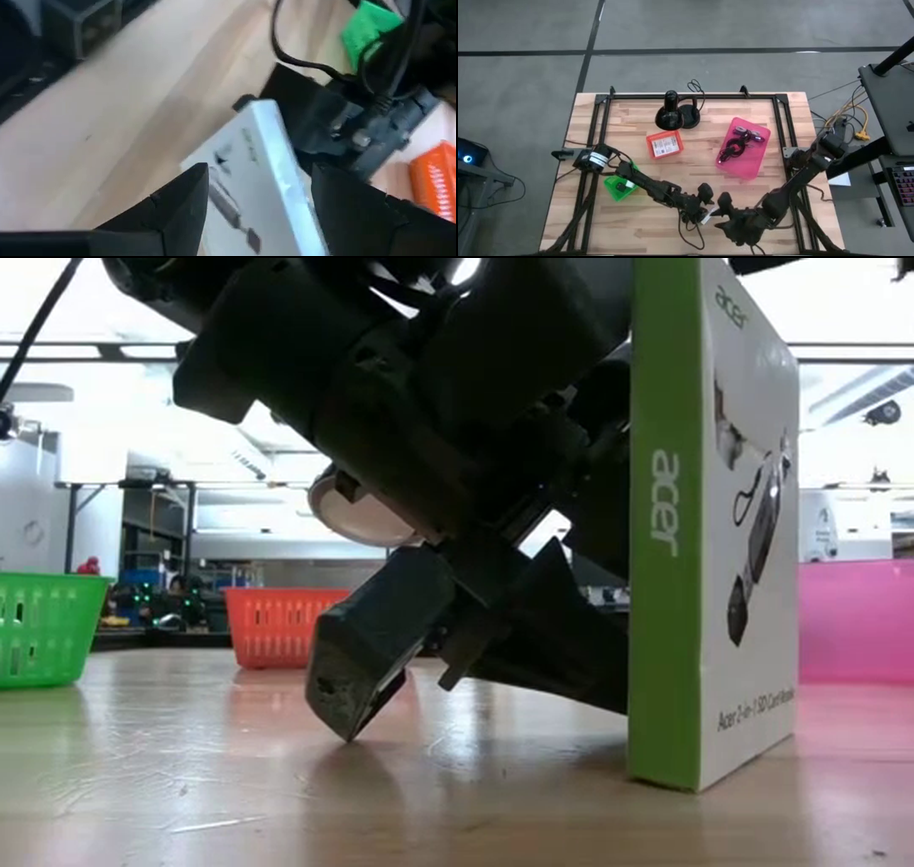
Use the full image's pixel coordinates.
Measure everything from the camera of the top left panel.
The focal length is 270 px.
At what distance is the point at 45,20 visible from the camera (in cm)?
17.7

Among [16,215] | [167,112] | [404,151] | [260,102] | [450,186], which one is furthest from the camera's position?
[404,151]

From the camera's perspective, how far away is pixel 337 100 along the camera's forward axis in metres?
0.12

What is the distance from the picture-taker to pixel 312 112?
0.12 m

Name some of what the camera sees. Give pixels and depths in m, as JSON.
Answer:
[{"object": "box", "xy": [261, 189], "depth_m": 0.132}]

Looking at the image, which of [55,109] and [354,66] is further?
[354,66]

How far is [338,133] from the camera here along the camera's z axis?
129 millimetres

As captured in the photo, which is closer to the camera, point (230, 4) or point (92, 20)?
point (92, 20)

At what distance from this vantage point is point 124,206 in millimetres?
190

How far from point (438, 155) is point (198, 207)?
1.270 ft

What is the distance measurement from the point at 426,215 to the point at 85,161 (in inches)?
7.62

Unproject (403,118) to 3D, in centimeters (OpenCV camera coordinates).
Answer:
(10.8, -0.6, 16.1)

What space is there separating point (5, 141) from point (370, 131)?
0.700 ft

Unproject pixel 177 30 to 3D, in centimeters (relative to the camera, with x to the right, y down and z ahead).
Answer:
(-4.9, -9.6, 26.9)

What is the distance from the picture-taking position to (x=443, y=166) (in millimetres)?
332

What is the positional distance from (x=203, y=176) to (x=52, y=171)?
13.6 cm

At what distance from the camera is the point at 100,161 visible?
19.4 cm

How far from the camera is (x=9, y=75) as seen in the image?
18.5cm
